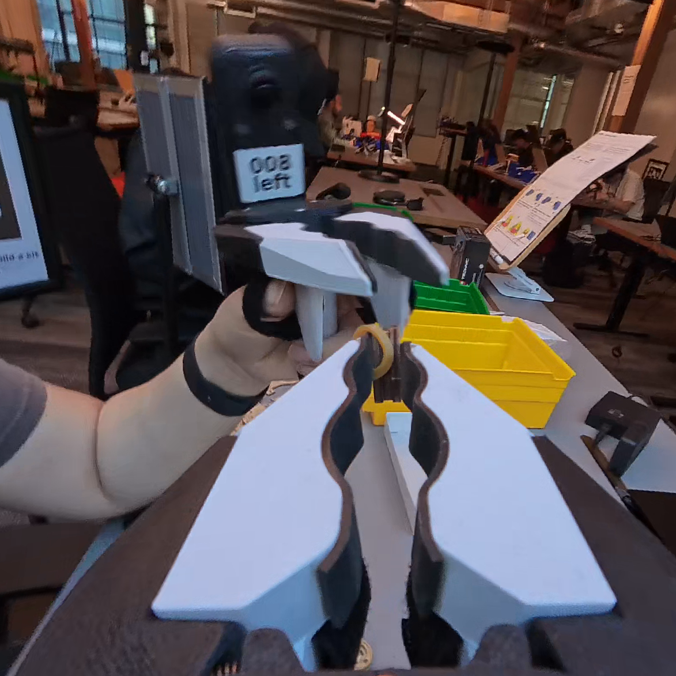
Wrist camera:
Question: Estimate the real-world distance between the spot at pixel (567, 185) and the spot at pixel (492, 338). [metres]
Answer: 0.659

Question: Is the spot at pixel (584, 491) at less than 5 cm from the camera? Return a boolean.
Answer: false

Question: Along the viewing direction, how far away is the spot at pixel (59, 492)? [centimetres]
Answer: 41.2

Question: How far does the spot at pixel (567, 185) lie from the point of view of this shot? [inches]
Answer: 47.5

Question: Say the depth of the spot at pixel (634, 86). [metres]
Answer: 4.478

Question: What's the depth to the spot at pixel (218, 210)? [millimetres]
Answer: 772

